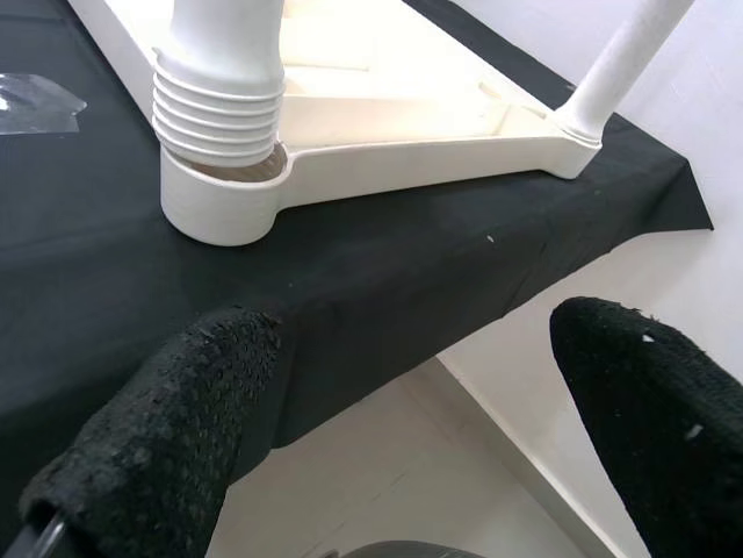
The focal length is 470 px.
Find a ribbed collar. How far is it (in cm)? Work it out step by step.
Position in the image: (219, 99)
Endpoints: (153, 84), (283, 84)
Apparent size = 283 - 153 = 130 px
Real size ≈ 4.9 cm
Depth = focal length * real size / apparent size = 470 * 4.9 / 130 = 17.7 cm
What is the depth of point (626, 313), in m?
0.086
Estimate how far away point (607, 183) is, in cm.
48.5
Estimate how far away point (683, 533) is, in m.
0.064
